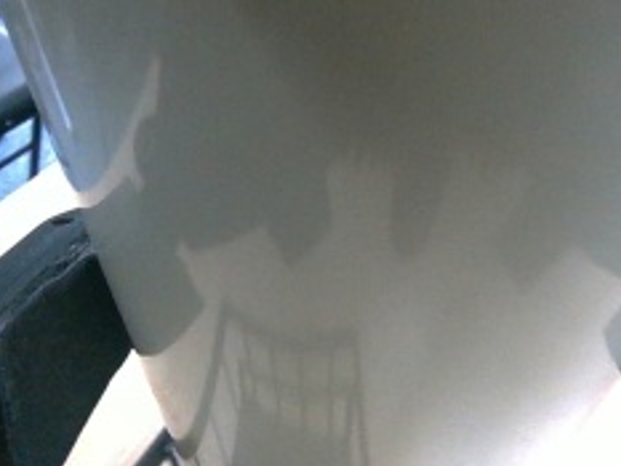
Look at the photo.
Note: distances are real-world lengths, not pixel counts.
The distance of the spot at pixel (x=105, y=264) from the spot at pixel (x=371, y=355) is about 3.6 centimeters.
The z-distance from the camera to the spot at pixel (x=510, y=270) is 5.2 centimeters.
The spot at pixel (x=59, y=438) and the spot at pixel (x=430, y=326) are 5.1 centimeters apart.
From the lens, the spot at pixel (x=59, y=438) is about 7.5 centimeters away.
